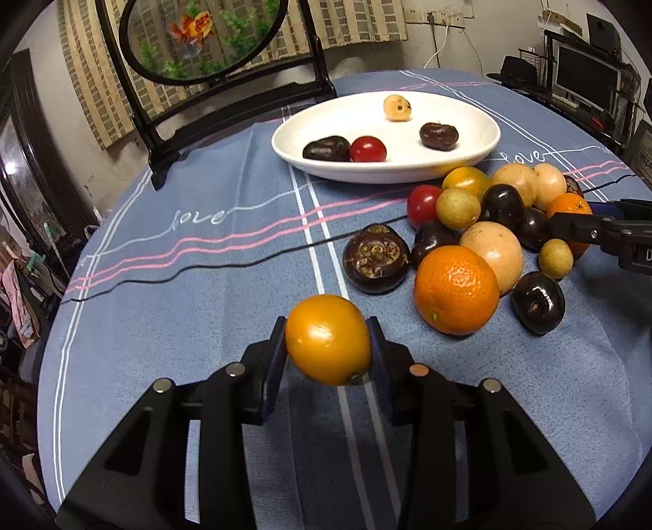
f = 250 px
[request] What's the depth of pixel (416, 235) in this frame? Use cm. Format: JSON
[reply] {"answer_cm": 14.6}
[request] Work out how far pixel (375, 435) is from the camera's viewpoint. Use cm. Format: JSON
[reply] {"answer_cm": 9.1}
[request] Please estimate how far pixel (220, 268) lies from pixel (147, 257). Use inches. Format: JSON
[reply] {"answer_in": 4.2}
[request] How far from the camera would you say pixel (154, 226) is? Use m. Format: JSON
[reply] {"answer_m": 0.249}
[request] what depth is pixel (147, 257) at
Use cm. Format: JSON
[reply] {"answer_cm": 21.0}
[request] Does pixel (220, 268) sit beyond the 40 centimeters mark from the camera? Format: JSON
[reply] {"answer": false}
